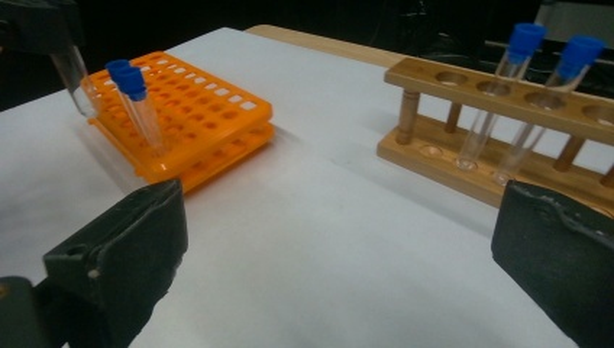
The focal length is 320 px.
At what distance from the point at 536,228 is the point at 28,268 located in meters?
0.320

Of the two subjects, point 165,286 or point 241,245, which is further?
point 241,245

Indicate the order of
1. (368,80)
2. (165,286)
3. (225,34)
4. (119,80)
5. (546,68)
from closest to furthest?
1. (165,286)
2. (119,80)
3. (368,80)
4. (225,34)
5. (546,68)

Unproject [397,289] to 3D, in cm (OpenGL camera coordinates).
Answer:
(5.9, -7.5, -20.3)

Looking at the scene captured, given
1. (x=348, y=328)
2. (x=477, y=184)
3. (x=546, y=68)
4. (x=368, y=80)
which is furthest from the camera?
(x=546, y=68)

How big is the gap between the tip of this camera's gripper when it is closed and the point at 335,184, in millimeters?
167

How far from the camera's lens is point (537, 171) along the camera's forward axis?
24.9 centimetres

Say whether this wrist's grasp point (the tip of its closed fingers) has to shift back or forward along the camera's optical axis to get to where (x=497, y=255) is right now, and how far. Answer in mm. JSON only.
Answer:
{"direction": "back", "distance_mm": 29}

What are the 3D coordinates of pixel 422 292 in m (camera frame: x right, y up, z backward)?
(0.074, -0.076, -0.200)

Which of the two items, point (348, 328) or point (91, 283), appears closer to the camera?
point (91, 283)

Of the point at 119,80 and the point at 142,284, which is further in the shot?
the point at 119,80

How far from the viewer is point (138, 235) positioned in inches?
2.54

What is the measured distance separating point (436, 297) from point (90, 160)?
357 millimetres

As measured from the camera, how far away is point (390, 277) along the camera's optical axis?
0.688 feet

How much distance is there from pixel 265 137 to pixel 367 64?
0.742ft

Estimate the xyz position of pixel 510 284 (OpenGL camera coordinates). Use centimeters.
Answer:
(13.0, -7.1, -19.9)

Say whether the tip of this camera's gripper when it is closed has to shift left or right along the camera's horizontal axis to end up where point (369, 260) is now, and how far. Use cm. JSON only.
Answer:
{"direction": "right", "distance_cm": 3.6}

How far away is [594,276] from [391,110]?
1.028 ft

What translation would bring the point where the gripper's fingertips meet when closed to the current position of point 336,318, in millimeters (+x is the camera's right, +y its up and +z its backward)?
(10, -82, -81)

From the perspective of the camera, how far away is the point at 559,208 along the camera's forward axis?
68 millimetres

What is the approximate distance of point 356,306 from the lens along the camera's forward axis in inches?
7.75

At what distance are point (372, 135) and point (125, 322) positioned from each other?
0.294 metres

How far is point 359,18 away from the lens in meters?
1.495

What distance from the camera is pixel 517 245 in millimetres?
77

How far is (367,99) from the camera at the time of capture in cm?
38.3

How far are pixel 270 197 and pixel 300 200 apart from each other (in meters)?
0.027

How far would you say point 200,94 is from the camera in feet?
1.060
